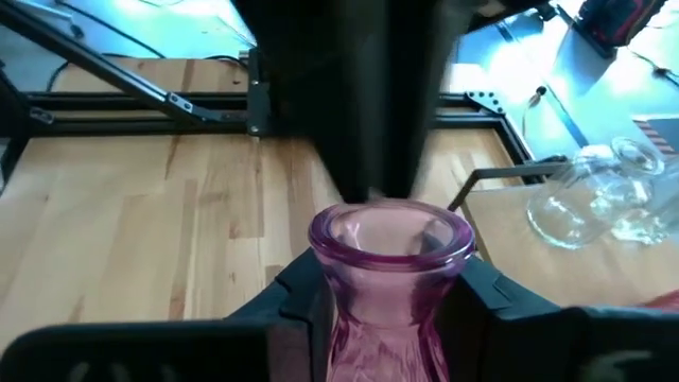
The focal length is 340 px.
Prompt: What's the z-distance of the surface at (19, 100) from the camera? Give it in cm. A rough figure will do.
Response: 44 cm.

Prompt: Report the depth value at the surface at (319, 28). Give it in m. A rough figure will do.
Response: 0.07 m.

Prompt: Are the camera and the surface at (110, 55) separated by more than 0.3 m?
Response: Yes.

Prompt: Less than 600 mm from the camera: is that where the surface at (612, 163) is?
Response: Yes.

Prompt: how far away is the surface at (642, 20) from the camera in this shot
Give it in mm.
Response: 2437 mm.

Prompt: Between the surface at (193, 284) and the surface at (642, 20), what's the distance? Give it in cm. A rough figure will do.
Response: 334 cm.

